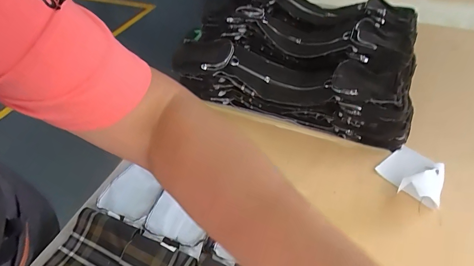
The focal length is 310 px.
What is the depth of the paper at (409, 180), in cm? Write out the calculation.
Endpoints: (374, 168), (439, 202)
Physical size: about 14.2 cm
Apparent size = sqrt((439 - 374)^2 + (202 - 168)^2) = 73 px
Depth = focal length * physical size / apparent size = 310 * 14.2 / 73 = 60.3 cm
